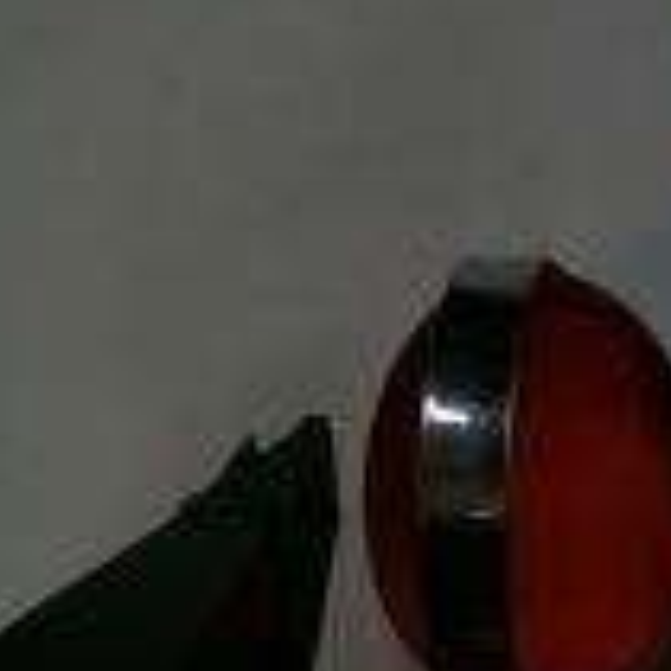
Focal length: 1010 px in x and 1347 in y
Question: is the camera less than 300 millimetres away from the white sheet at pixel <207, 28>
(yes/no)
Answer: Yes

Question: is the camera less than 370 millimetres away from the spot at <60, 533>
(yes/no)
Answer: Yes

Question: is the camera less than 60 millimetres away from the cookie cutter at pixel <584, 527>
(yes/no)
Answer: No

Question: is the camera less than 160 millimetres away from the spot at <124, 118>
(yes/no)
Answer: No

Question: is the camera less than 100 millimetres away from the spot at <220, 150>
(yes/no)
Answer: No

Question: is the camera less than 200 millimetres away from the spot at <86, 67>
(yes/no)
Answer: No

